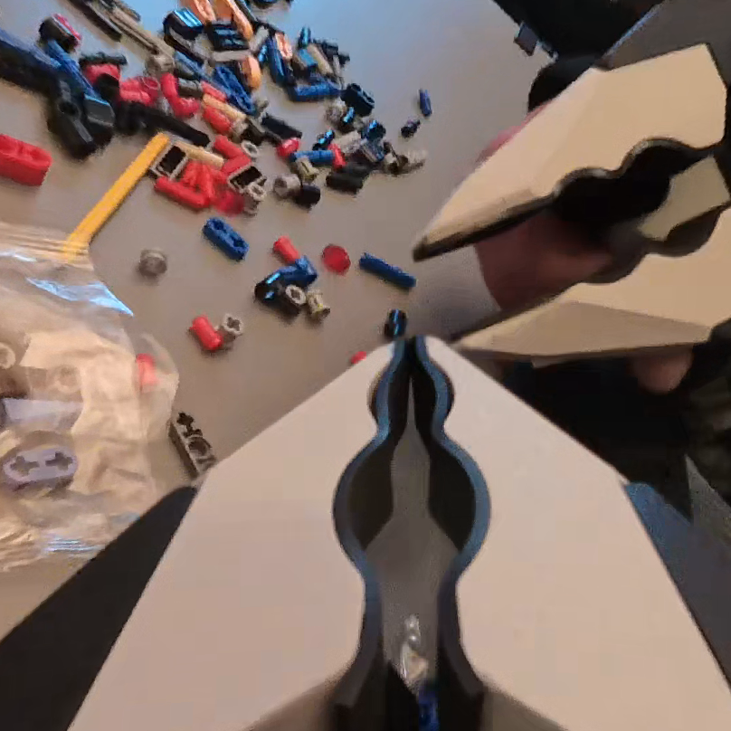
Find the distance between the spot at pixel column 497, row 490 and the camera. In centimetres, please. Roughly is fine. 9 centimetres
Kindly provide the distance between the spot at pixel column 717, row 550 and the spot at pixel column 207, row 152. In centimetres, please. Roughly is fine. 23 centimetres
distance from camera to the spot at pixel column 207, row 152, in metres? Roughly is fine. 0.27 metres
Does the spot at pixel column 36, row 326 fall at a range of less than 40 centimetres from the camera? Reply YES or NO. YES
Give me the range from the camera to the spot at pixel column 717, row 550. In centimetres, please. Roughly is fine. 8 centimetres
